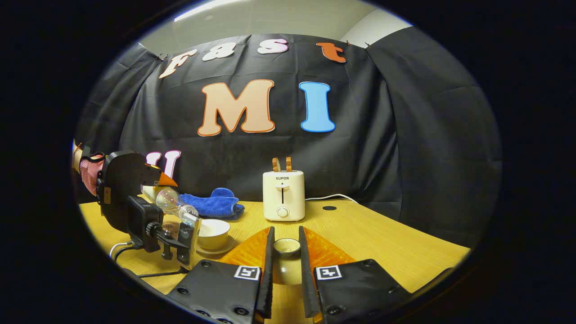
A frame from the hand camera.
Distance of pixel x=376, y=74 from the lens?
I'd say 60.1 centimeters.
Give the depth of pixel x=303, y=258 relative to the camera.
Somewhere near 7.9 centimeters.
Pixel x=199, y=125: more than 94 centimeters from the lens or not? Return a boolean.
false
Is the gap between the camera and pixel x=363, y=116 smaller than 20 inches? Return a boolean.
false
